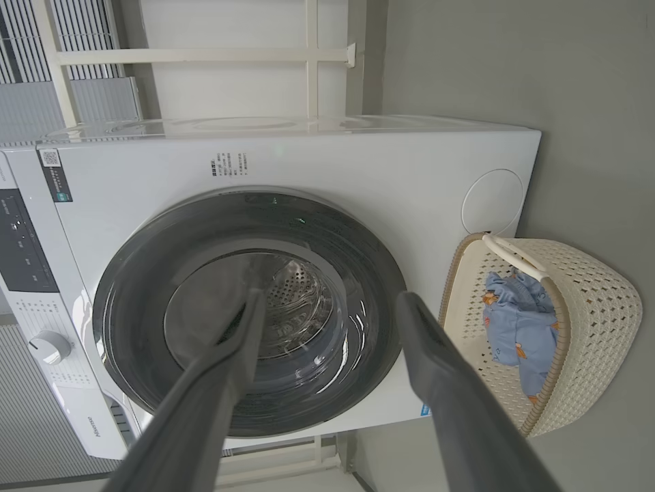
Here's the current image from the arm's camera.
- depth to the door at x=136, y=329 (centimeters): 46.8
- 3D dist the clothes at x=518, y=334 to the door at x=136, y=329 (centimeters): 51.1
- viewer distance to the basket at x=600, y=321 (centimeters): 34.5
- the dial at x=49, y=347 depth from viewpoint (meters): 0.477
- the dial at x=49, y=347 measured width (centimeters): 5.1
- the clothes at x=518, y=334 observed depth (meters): 0.422
